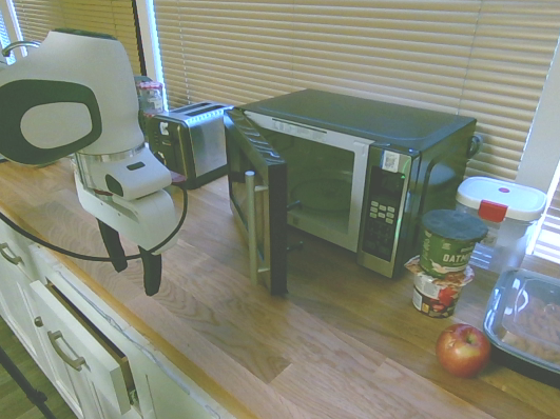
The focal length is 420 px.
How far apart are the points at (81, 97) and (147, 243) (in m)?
0.18
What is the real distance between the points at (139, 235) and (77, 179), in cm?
15.2
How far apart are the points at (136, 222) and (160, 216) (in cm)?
3.8
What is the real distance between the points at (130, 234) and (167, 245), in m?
0.06
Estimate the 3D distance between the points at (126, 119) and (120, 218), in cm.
13.2
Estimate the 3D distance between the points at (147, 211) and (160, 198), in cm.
2.5
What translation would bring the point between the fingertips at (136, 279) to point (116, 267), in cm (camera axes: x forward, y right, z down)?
1.3, -3.5, -1.7
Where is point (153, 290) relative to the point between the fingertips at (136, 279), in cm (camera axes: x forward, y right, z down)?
-3.2, 3.6, 1.1
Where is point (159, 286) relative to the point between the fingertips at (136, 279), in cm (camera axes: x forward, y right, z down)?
-2.5, 4.3, 0.8
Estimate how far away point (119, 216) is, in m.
0.55
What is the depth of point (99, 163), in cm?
49.1
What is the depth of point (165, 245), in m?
0.52
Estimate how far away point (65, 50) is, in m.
0.42
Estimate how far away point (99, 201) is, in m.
0.57
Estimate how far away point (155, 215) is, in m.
0.50
